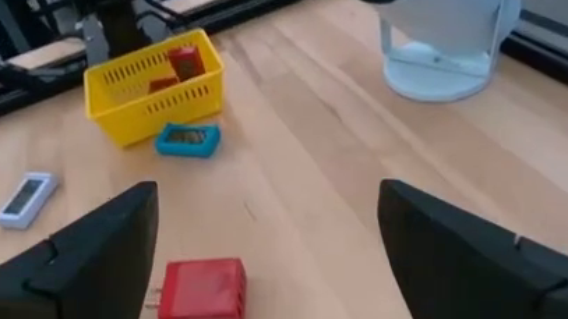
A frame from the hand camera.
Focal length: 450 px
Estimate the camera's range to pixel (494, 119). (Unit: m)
0.427m
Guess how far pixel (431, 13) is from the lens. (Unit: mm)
380mm
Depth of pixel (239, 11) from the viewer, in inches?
25.7in
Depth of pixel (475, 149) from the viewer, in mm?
405mm
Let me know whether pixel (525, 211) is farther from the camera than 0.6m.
no
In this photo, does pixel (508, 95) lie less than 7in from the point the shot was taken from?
no
